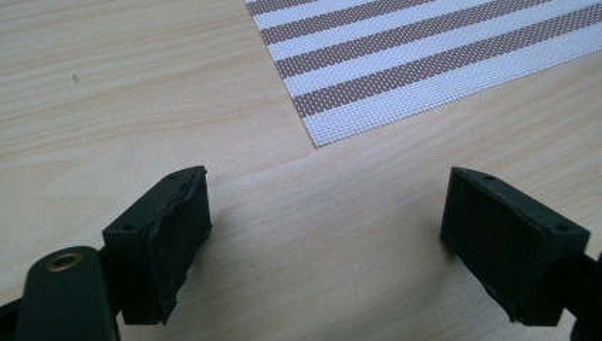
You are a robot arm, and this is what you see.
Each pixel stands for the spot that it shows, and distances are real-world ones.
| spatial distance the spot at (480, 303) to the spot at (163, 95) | 13.9 cm |
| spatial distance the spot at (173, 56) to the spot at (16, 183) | 7.9 cm |
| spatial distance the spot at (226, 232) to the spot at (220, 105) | 5.4 cm |
